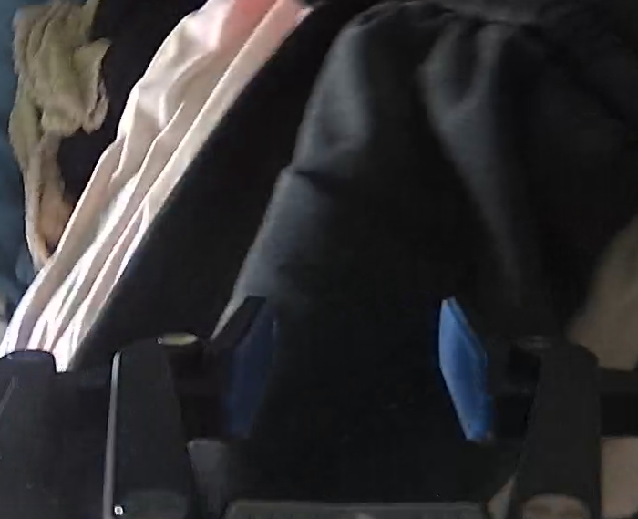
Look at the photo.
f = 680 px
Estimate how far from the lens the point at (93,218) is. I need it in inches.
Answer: The estimated depth of the point at (93,218) from the camera is 25.7 in.
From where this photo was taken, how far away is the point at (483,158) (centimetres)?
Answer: Seen from the camera, the point at (483,158) lies at a depth of 15.8 cm.
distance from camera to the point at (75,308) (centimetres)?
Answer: The point at (75,308) lies at roughly 60.2 cm from the camera.
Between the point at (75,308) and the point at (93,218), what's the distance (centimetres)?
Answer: The direct distance between the point at (75,308) and the point at (93,218) works out to 10.0 cm.
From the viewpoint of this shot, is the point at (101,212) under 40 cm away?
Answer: nope
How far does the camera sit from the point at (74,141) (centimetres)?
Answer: The z-distance from the camera to the point at (74,141) is 137.1 cm.
